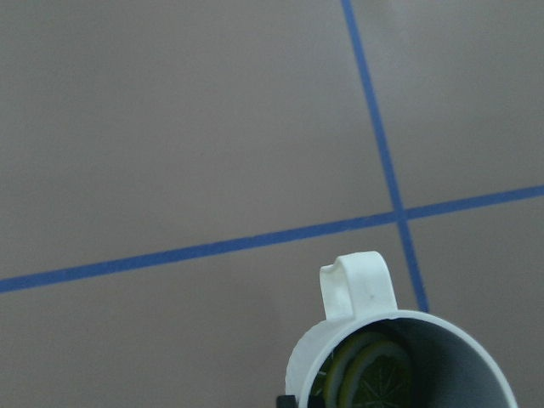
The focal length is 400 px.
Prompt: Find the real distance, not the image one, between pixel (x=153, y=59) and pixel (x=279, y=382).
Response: Roughly 34.3 cm.

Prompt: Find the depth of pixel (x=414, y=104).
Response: The camera is 44.6 cm from pixel (x=414, y=104).

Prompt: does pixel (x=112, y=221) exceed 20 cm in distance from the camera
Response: Yes.

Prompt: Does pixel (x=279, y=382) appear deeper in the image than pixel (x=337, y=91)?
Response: No.

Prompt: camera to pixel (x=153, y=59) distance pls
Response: That's 41.6 cm.

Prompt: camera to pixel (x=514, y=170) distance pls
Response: I'd estimate 43.9 cm.

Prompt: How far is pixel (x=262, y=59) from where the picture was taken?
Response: Somewhere near 43.5 cm.

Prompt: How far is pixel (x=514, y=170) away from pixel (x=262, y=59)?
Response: I get 30.6 cm.

